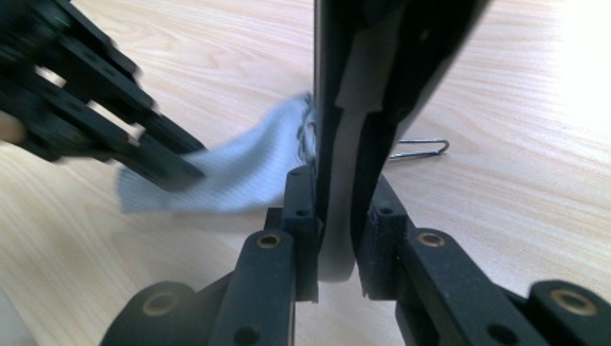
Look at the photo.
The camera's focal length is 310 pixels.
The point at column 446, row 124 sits 8.5 inches from the camera.
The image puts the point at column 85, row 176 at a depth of 10.3 inches.
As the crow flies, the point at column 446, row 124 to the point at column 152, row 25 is 14.4 inches.
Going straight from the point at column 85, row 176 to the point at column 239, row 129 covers 5.4 inches.
